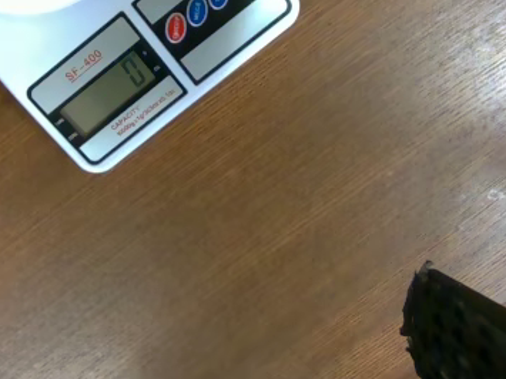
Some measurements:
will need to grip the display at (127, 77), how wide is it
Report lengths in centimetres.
About 1.9 centimetres
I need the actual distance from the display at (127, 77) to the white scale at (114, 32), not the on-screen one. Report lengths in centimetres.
About 2.5 centimetres
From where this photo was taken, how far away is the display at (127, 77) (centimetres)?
About 25.0 centimetres
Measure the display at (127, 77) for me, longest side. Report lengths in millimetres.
About 52 millimetres
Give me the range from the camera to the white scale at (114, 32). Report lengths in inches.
About 9.6 inches
